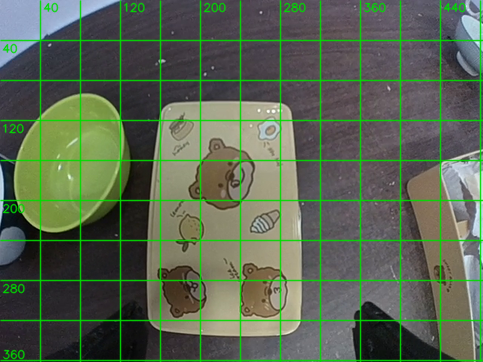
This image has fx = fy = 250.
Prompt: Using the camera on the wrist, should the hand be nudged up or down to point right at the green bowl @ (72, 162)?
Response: up

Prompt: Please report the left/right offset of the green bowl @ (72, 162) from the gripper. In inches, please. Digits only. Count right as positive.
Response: -6.5

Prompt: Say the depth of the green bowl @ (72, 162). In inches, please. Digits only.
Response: 7.8

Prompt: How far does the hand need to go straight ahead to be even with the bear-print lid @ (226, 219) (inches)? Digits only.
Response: 3.9

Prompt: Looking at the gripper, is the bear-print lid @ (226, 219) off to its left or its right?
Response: left

